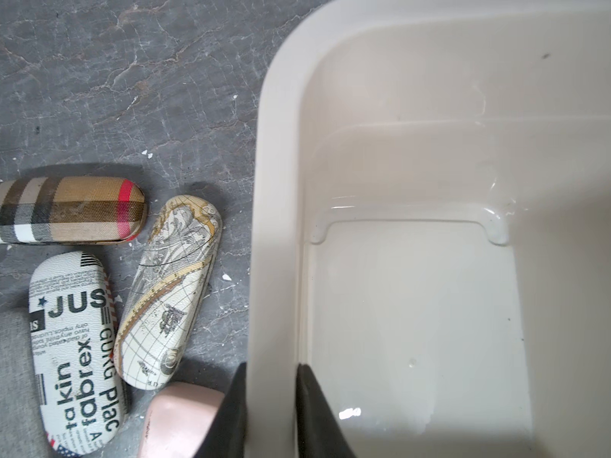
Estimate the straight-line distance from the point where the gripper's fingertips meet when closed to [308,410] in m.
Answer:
0.026

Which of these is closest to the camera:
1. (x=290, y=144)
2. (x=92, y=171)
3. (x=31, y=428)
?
(x=290, y=144)

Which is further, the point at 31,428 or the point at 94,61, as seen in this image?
the point at 94,61

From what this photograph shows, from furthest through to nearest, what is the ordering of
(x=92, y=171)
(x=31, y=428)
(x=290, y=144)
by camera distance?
(x=92, y=171) > (x=31, y=428) > (x=290, y=144)

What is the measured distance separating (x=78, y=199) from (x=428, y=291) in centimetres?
31.0

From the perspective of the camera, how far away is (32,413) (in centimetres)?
18.6

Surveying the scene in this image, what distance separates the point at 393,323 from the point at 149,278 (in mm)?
203

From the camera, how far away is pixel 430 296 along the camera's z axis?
0.727 ft

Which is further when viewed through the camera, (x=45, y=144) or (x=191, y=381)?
(x=45, y=144)

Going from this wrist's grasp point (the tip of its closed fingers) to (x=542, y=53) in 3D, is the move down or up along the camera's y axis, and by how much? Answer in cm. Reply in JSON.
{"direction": "up", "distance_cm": 10.5}

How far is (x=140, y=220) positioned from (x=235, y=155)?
0.107 metres

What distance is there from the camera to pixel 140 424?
21.8 centimetres

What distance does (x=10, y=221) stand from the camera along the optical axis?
20.0 centimetres

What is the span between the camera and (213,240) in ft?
0.709

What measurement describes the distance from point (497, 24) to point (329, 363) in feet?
0.652

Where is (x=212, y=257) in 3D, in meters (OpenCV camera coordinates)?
(-0.085, 0.024, 0.223)

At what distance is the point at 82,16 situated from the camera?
267 millimetres

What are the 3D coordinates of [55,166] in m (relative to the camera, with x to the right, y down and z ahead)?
(-0.266, -0.063, 0.245)

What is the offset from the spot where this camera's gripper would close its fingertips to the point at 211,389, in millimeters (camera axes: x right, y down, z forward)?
(-75, 83, 127)

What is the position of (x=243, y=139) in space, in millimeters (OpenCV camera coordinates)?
(-65, -85, 256)

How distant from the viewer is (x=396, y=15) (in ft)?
0.266

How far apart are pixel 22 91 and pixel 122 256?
219 mm

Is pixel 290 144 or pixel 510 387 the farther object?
pixel 510 387

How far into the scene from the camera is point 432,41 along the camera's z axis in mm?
86

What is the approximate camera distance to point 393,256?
0.222m

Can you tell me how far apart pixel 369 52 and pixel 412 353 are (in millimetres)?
202

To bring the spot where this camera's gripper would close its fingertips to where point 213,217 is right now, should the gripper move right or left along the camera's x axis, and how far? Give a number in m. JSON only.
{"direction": "left", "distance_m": 0.071}
